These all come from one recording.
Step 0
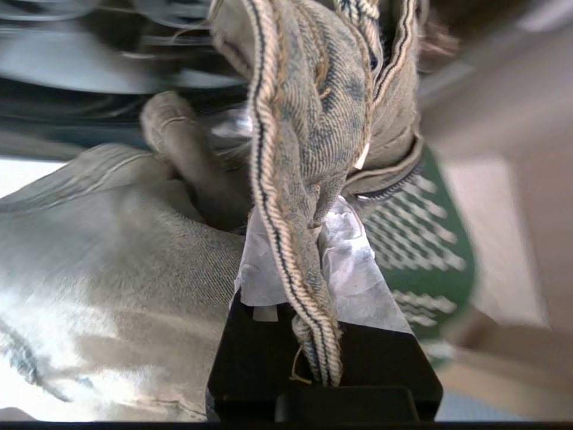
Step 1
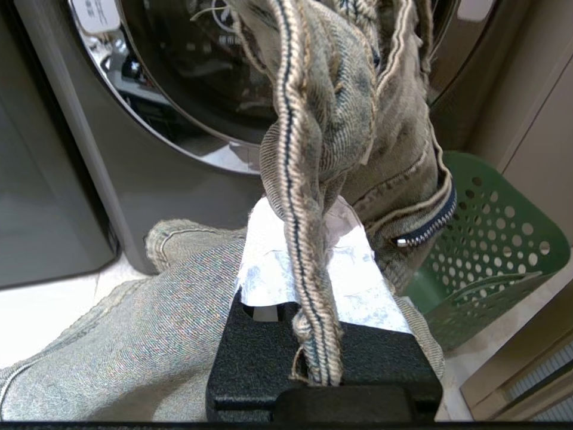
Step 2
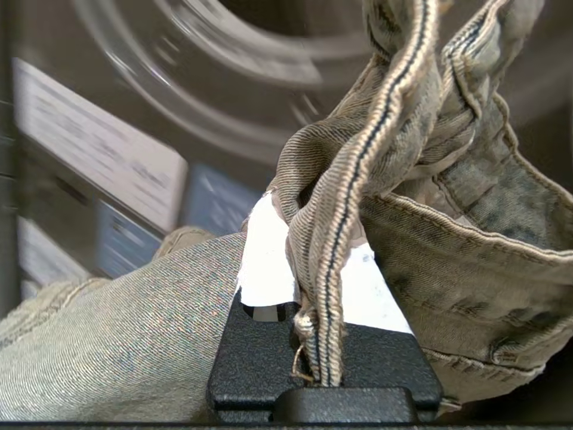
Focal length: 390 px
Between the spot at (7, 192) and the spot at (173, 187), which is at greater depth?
The spot at (7, 192).
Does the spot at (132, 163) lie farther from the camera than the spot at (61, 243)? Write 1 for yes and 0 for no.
0
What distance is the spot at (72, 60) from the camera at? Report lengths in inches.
About 16.2 in.
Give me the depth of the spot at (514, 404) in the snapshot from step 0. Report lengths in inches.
About 16.1 in.
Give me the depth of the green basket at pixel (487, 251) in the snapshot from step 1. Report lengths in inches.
About 27.7 in.
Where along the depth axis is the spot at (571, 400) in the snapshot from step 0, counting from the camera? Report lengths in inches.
About 14.5 in.
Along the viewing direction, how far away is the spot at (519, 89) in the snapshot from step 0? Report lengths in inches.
About 17.8 in.
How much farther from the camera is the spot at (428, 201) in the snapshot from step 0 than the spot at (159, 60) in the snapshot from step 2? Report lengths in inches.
8.0 in.
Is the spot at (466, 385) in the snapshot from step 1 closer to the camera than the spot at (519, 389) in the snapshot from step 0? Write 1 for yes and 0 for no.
0
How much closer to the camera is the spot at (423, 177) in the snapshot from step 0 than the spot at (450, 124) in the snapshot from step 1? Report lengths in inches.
3.8 in.
